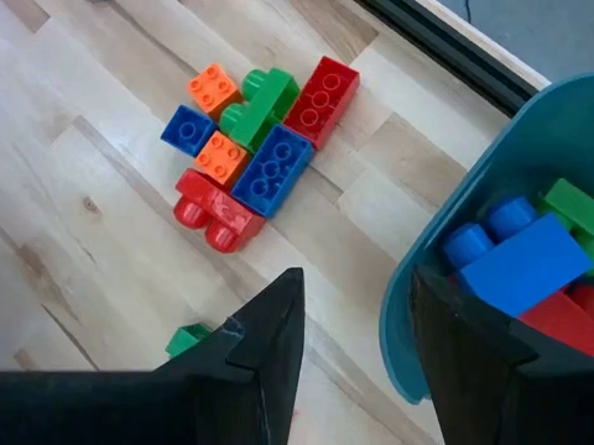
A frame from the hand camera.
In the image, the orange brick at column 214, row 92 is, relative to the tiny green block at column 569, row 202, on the left.
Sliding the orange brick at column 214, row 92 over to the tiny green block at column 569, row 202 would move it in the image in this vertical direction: down.
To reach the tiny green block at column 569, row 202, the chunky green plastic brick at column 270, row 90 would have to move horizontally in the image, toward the right.
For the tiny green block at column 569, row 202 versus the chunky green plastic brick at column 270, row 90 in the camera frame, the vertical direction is down.
